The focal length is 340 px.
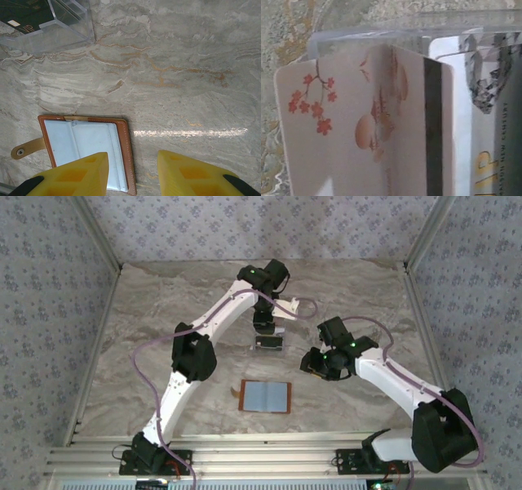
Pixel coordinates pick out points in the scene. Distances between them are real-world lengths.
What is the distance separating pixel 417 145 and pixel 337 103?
1.09 inches

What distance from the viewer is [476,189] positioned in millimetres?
116

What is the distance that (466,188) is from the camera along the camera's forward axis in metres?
0.114

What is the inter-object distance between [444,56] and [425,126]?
2.1 centimetres

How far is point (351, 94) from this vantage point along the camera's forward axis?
108mm

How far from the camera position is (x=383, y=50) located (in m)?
0.117

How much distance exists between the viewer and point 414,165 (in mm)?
110

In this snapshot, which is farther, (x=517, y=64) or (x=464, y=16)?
(x=464, y=16)

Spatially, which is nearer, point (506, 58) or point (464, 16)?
point (506, 58)

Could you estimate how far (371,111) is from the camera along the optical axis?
11.6 cm

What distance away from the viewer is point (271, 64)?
174 millimetres

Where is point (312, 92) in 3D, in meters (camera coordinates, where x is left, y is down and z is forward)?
(0.022, -0.001, 0.098)

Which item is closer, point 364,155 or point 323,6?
point 364,155

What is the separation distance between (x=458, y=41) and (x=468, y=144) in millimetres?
33

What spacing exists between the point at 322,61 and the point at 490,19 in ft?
0.269

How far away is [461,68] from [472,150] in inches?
1.11

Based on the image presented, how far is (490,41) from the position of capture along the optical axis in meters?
0.107

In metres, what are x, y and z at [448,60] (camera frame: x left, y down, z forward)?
(-0.017, -0.011, 0.101)

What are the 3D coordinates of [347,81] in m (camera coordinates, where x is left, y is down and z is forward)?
(0.014, -0.005, 0.107)

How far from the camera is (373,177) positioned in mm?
121

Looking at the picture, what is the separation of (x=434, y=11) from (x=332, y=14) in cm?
4.7
